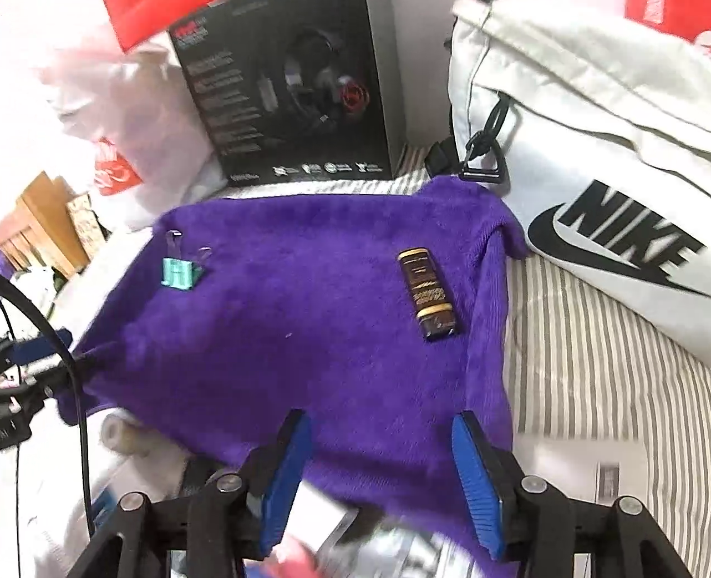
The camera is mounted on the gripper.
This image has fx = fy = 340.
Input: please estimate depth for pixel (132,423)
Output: about 0.212 m
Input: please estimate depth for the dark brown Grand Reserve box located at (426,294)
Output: about 0.220 m
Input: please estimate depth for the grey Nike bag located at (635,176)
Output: about 0.139 m
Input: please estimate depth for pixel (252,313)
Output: about 0.252 m
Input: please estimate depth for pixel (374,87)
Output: about 0.269 m
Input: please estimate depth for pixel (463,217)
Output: about 0.237 m
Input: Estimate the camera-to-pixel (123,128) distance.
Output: about 0.267 m
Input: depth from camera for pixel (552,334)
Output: about 0.198 m
